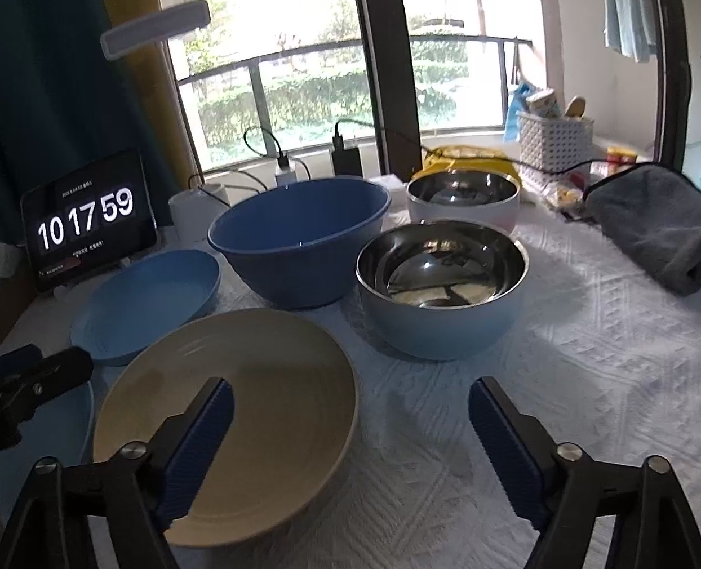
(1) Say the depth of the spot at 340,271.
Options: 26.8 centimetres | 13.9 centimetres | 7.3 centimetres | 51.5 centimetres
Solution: 26.8 centimetres
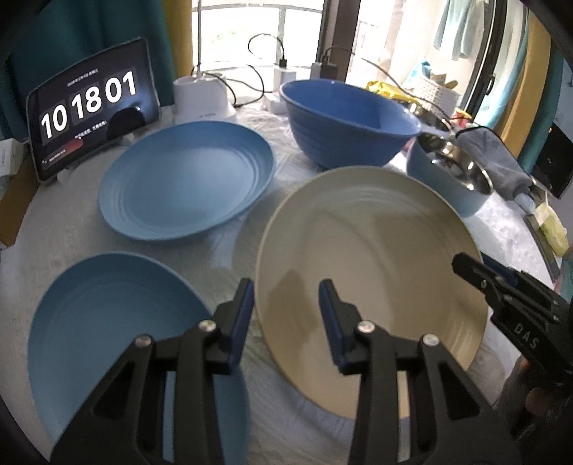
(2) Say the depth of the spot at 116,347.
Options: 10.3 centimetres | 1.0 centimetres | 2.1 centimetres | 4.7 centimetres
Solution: 10.3 centimetres
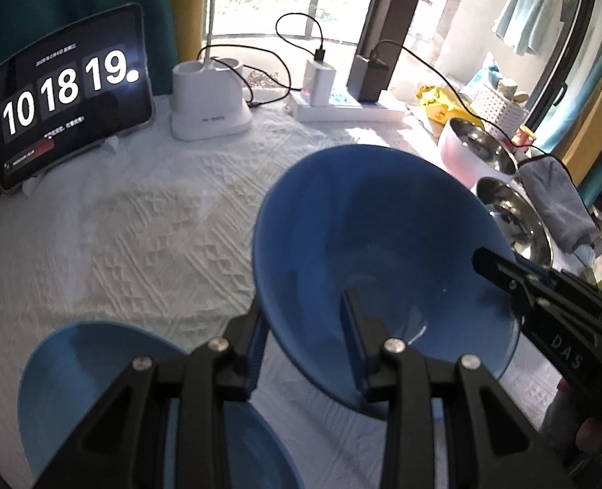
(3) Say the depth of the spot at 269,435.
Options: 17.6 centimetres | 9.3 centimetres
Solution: 9.3 centimetres
